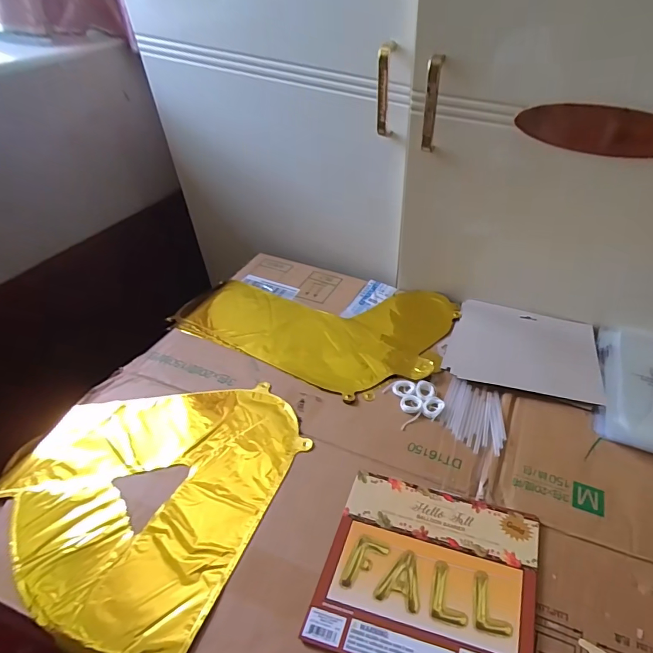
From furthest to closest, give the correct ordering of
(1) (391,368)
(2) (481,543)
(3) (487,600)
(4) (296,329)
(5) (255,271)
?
(5) (255,271)
(4) (296,329)
(1) (391,368)
(2) (481,543)
(3) (487,600)

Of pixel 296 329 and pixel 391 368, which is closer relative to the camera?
pixel 391 368

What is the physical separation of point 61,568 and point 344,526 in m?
0.27

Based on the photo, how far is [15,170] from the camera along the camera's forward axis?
1.03m

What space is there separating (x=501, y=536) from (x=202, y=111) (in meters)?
0.92

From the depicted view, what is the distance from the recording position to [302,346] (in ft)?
2.07

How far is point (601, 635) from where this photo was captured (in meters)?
0.32

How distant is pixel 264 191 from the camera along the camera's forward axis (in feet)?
3.58

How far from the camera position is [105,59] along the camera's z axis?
1108 millimetres

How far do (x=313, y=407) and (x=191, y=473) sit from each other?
0.16 meters

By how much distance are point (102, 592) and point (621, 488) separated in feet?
1.75

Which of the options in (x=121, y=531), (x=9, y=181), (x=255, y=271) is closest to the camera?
(x=121, y=531)

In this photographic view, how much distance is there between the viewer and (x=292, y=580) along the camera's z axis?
0.38 meters

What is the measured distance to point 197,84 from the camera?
2.983 feet

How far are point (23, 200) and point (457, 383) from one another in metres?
1.03

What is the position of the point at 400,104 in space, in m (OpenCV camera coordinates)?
(0.105, -0.289, 0.590)

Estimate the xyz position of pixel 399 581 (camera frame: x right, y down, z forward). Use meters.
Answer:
(0.069, 0.238, 0.369)

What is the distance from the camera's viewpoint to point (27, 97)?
0.98 metres

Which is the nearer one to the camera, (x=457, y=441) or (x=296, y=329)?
(x=457, y=441)

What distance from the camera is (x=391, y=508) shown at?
42.0 cm

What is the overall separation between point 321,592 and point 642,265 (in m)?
0.60

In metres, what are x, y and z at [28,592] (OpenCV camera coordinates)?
(-0.261, 0.242, 0.407)

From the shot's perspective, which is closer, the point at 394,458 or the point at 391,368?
the point at 394,458
